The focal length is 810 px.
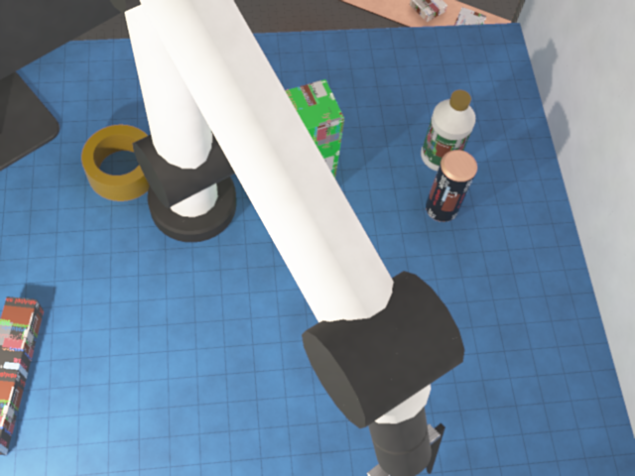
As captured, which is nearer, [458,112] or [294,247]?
[294,247]

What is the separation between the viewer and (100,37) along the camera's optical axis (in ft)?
7.497

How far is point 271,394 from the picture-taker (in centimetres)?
113.5

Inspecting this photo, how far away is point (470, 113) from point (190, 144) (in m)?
0.440

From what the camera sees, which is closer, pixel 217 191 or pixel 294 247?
pixel 294 247

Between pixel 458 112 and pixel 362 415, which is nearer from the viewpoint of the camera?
pixel 362 415

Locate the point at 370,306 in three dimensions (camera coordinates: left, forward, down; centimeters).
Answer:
(-4.7, 71.3, 6.1)

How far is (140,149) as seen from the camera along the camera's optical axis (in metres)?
1.090

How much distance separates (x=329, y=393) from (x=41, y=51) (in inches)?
31.12

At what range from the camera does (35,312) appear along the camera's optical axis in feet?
3.715

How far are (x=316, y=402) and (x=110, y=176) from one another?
1.508 feet

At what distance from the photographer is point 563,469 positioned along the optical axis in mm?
1112

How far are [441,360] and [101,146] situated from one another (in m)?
0.749

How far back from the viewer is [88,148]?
1.243 meters

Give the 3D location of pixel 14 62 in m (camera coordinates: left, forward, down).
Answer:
(0.465, 1.235, -0.268)

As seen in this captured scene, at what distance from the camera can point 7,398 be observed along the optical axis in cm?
106.7

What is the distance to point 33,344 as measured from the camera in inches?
44.80

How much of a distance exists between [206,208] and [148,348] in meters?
0.224

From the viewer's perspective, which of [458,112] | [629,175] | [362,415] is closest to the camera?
[362,415]

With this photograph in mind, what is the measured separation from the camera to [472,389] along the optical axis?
1156 millimetres

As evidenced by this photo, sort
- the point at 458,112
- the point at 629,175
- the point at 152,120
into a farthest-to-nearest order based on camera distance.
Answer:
the point at 458,112 > the point at 629,175 > the point at 152,120

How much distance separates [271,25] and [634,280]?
1.517 metres

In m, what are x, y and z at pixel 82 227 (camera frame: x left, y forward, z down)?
(0.360, 1.235, -0.016)
